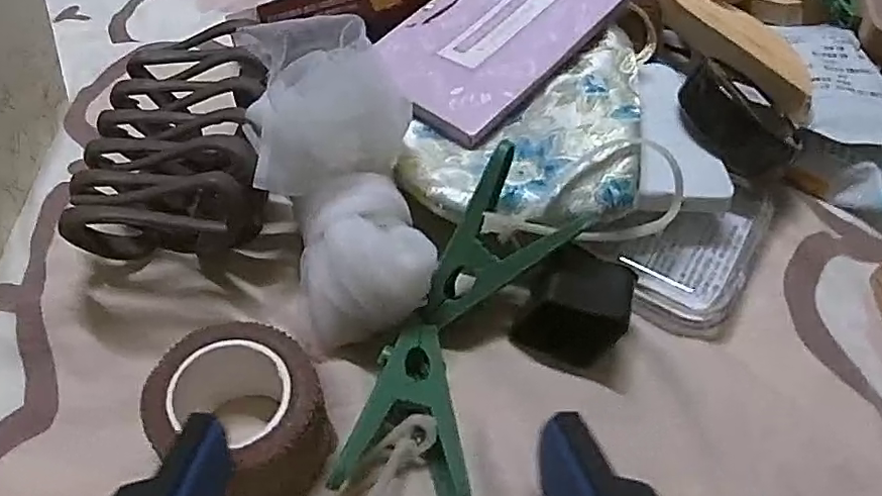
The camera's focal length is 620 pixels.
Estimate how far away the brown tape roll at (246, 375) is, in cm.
14.6
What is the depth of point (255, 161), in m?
0.167
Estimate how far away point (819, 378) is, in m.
0.141
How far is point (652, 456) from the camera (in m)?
0.135
